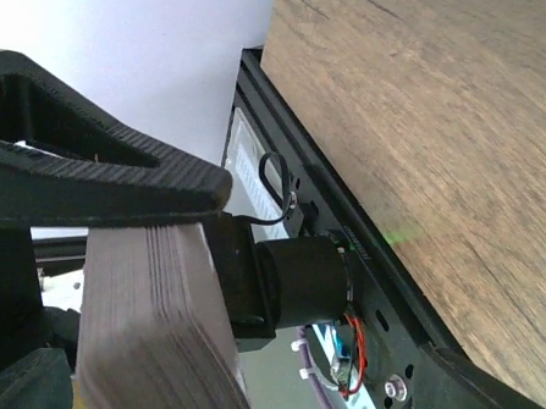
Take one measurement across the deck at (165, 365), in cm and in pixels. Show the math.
Physical span ≈ 2.3 cm
Edges: (80, 389), (235, 347)
Span in pixels = √((235 - 80)² + (389 - 347)²) = 161 px
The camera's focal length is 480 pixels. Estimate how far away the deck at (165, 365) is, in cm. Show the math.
Distance = focal length · physical span / span in pixels = 480 · 2.3 / 161 = 6.9 cm
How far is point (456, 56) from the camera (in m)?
0.244
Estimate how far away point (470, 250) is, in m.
0.243
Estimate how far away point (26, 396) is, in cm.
7.6
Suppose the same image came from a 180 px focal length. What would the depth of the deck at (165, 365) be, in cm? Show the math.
Distance = focal length · physical span / span in pixels = 180 · 2.3 / 161 = 2.6 cm
